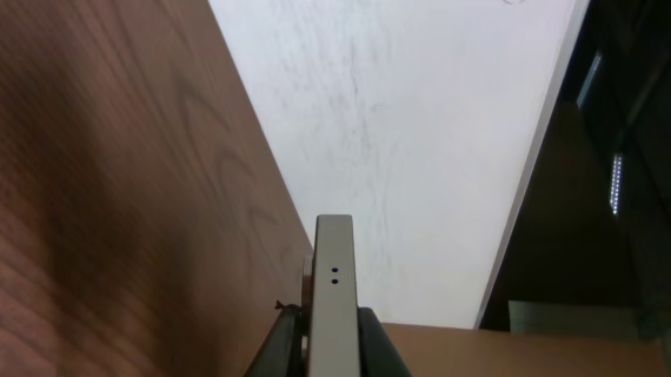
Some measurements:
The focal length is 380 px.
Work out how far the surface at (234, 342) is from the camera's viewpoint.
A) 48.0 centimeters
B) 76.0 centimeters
A
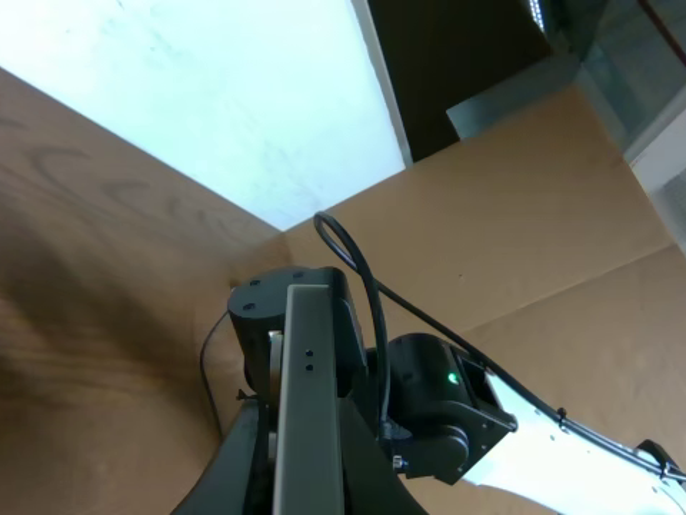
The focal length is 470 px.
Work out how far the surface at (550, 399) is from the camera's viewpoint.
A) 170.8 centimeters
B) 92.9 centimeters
B
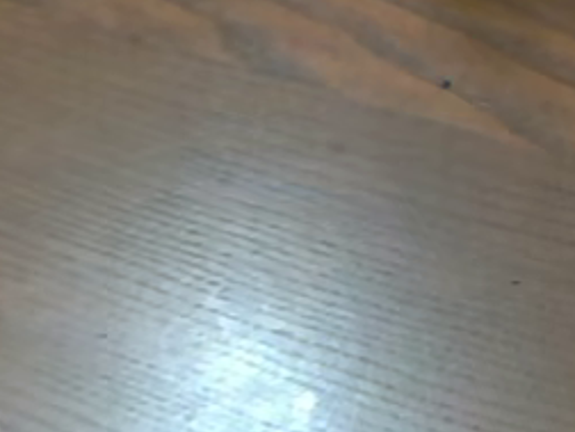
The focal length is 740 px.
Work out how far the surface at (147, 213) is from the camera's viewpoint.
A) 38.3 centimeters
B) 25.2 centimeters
B
